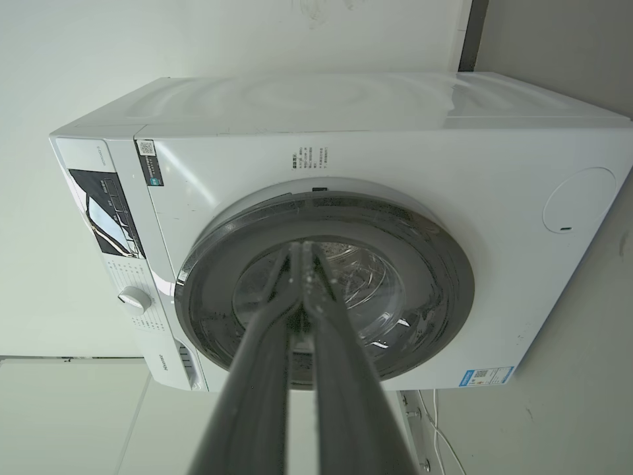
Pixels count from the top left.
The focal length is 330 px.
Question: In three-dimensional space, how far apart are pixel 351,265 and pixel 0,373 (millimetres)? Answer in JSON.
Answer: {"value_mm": 1919}

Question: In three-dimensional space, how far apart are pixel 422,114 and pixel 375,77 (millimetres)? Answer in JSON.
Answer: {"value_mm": 388}

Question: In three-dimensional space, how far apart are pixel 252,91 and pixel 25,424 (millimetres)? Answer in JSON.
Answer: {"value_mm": 1666}

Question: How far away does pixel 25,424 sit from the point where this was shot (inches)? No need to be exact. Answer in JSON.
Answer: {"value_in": 50}

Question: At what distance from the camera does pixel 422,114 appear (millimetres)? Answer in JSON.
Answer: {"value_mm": 502}

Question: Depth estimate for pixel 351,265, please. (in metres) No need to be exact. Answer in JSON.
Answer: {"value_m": 0.61}

